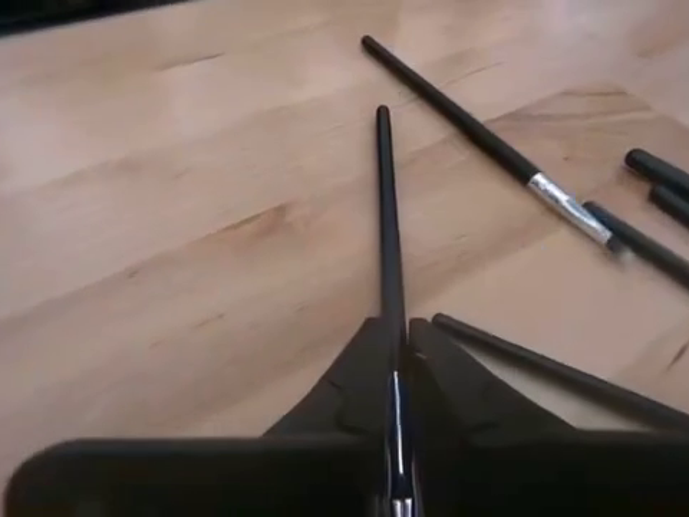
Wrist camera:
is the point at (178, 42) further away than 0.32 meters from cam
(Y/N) N
